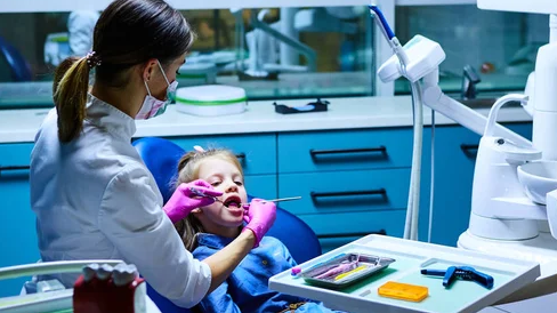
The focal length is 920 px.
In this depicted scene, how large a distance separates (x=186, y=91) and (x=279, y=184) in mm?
542

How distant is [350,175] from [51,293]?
202 cm

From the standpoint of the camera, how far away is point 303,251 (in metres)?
2.66

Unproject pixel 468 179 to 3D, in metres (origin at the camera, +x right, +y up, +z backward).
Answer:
(0.73, -0.09, -3.54)

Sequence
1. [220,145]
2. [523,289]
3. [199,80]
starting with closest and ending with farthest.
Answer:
1. [523,289]
2. [220,145]
3. [199,80]

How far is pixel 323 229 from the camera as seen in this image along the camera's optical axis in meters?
3.46

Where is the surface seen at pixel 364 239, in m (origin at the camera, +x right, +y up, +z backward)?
(0.21, -0.20, -2.20)

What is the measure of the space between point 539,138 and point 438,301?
2.87ft

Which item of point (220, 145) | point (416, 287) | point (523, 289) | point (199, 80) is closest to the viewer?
point (416, 287)

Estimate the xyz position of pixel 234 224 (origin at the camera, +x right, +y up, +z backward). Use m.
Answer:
(-0.11, -0.18, -2.39)

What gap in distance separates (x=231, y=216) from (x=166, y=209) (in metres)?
0.20

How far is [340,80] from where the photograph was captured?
4.07m

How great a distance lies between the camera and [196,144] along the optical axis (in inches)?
131

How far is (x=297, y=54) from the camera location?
13.2ft

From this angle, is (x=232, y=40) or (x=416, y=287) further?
(x=232, y=40)

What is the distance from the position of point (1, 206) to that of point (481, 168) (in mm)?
1720

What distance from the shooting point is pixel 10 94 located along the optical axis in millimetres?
3810

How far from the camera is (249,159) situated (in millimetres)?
3367

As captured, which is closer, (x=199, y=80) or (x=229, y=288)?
(x=229, y=288)

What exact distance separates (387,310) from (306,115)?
1790 millimetres

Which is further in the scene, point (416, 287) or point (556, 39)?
point (556, 39)

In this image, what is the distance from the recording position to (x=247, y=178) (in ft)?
11.1

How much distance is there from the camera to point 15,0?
3.69 meters
